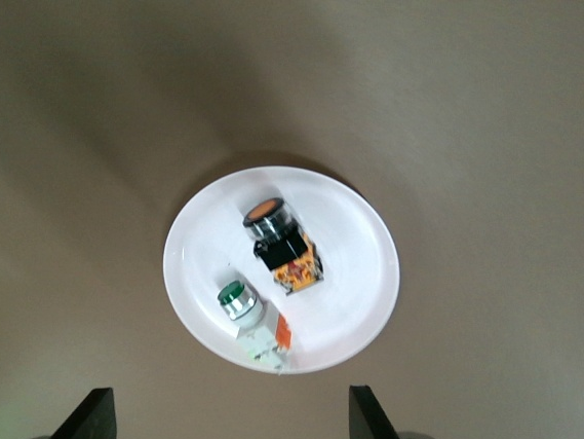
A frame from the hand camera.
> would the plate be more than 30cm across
no
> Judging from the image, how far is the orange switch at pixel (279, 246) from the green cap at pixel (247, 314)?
6.6cm
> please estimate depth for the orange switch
28.4cm
